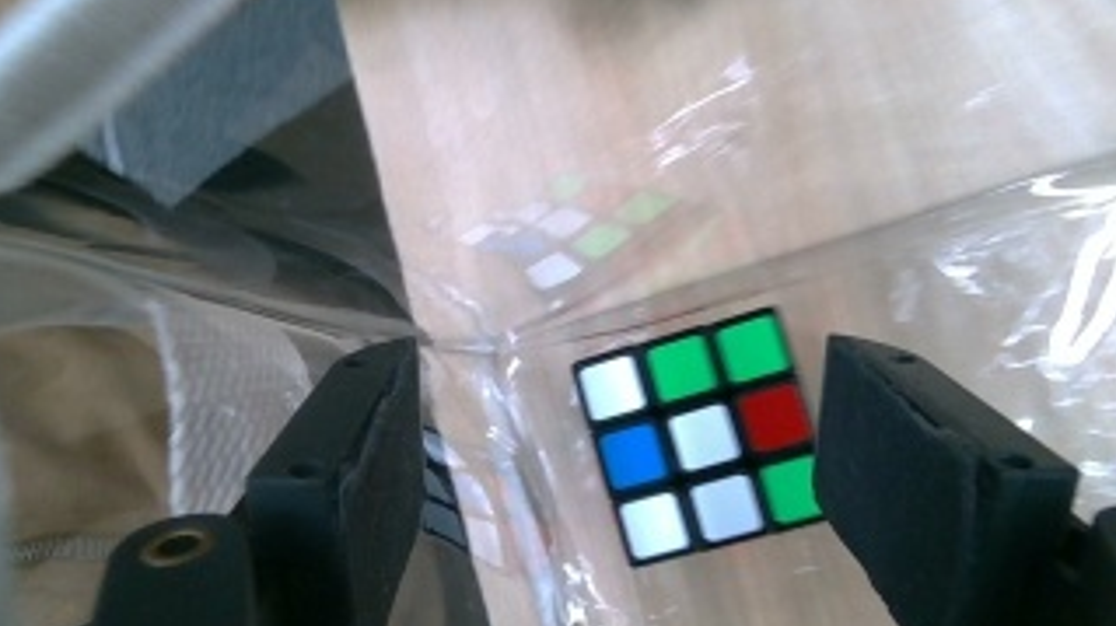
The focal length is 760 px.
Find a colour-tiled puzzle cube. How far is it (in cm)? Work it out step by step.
Location: (694, 396)
Edges: (675, 338), (733, 539)
Apparent size = √((733 − 675)² + (539 − 338)²) = 209 px
Real size ≈ 5.3 cm
Depth = focal length × real size ÷ apparent size = 760 × 5.3 ÷ 209 = 19.3 cm
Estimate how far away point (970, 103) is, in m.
0.241
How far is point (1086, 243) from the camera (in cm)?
23.1
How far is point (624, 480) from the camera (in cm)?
19.8
